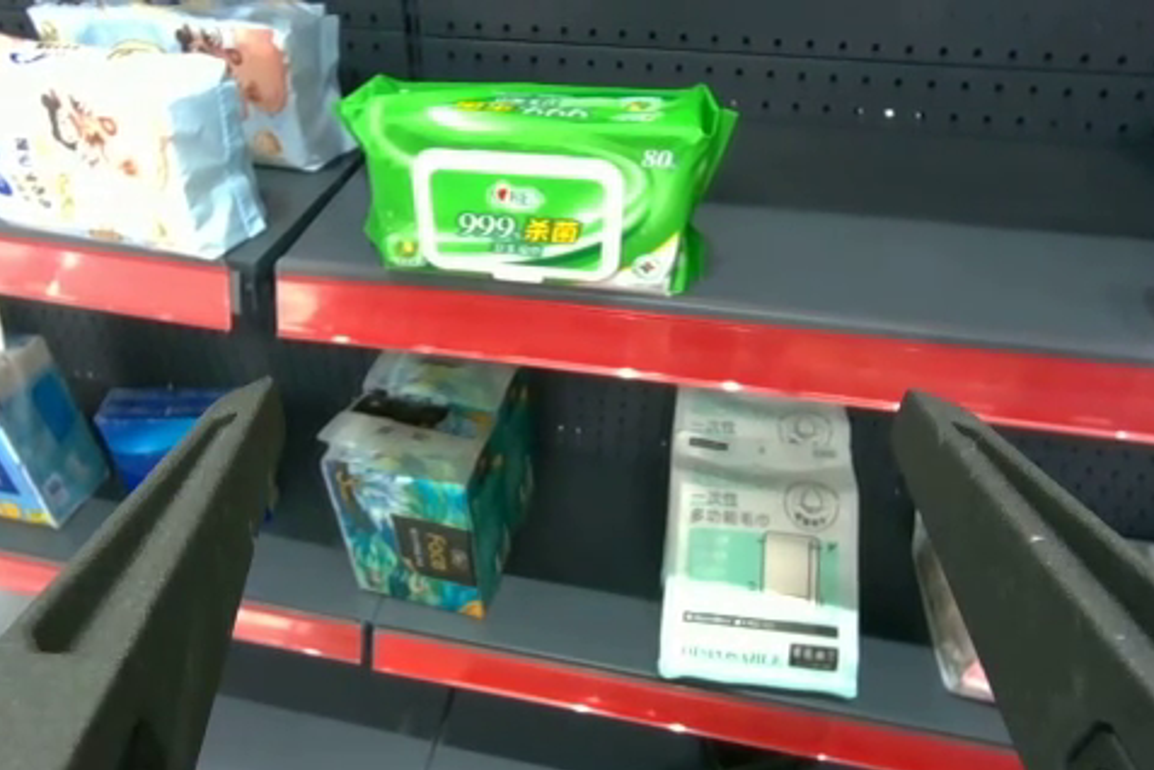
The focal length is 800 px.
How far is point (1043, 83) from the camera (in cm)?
58.7
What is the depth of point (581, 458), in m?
0.891
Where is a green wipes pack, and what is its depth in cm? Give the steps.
Pixel: (535, 182)
Endpoints: (369, 184), (706, 190)
Apparent span = √((706 - 369)² + (190 - 184)²) = 337 px
Actual span ≈ 18.1 cm
Depth = focal length · actual span / apparent span = 800 · 18.1 / 337 = 43.0 cm
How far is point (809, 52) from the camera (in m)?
0.604
